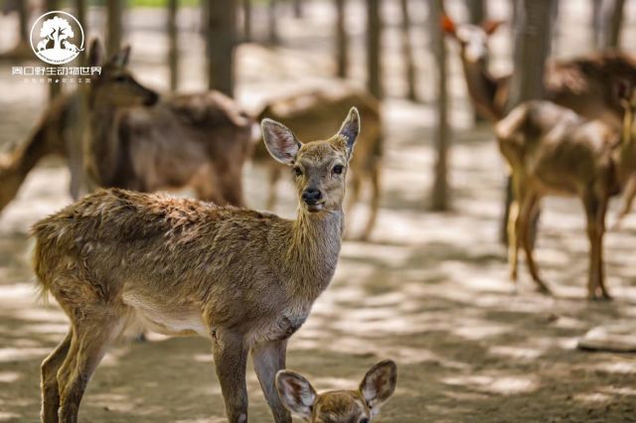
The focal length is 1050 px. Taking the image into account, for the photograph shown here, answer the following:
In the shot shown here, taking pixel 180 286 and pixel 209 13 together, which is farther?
pixel 209 13

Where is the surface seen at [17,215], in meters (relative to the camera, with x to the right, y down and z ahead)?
(-4.21, 0.06, 14.70)

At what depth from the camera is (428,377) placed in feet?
27.1

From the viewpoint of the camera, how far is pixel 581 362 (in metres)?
8.30

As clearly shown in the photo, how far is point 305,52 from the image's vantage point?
31719 millimetres

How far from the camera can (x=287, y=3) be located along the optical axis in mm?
47750

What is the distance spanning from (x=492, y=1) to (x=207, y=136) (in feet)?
116

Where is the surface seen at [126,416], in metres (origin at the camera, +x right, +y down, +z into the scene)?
(-1.36, 1.46, 7.46)

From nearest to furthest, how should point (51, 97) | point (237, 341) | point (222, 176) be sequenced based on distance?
1. point (237, 341)
2. point (222, 176)
3. point (51, 97)

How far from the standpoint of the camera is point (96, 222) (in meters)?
6.89

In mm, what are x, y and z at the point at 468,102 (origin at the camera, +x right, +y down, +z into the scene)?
(3743, -2705, 26062)

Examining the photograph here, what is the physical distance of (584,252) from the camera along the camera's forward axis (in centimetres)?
1265

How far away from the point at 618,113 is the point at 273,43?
17780 mm

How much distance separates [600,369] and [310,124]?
7.05 metres

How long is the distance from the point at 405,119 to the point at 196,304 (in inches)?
687

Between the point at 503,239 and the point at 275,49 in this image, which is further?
the point at 275,49

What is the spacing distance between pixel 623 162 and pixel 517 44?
9.78 feet

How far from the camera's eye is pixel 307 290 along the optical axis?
6.60 m

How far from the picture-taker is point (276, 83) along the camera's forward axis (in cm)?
2620

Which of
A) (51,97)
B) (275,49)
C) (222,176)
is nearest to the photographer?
(222,176)

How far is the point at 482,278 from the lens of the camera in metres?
11.5

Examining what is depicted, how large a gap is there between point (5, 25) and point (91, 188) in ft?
72.6
